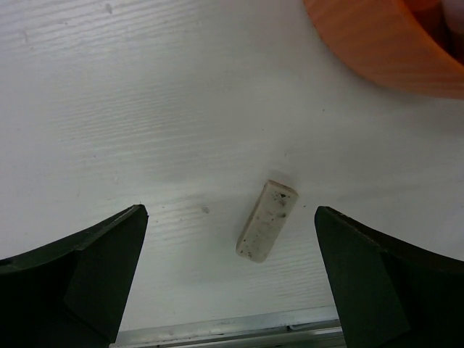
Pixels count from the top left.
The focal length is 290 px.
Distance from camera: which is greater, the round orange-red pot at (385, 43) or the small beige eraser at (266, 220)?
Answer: small beige eraser
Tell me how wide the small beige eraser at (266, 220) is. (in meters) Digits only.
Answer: 0.021
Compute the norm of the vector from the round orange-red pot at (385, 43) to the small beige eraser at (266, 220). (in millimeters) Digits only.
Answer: 113
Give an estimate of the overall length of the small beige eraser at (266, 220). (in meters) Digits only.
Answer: 0.053
